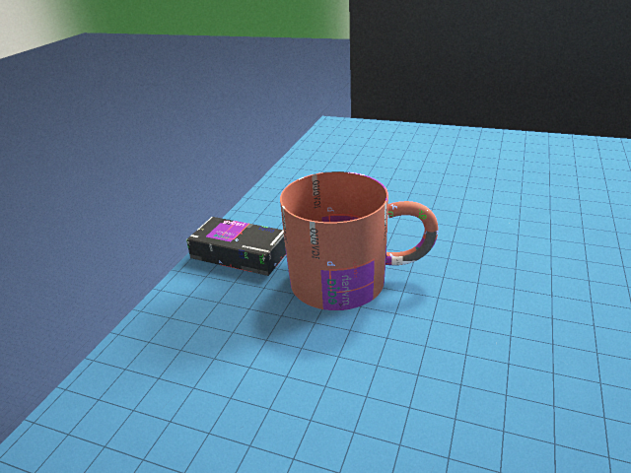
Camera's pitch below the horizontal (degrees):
33°
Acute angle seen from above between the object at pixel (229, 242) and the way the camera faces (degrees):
65°
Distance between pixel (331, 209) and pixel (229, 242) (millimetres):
87 mm
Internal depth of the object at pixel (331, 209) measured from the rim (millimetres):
71 mm
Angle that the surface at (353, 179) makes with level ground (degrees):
90°
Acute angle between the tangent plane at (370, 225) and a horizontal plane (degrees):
90°
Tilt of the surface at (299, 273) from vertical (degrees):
2°
